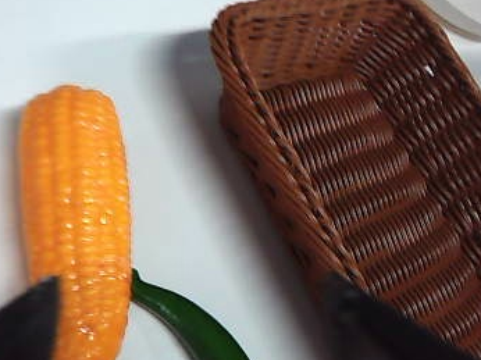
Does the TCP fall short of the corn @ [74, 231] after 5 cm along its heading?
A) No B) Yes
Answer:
B)
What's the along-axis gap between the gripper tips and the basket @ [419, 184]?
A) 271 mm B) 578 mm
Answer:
A)
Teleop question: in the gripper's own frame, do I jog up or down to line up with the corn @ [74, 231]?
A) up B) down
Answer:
B)
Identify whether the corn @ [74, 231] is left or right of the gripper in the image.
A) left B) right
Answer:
A)
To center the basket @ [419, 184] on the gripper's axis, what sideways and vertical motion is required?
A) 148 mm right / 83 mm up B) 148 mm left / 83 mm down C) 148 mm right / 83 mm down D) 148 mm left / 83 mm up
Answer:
C)
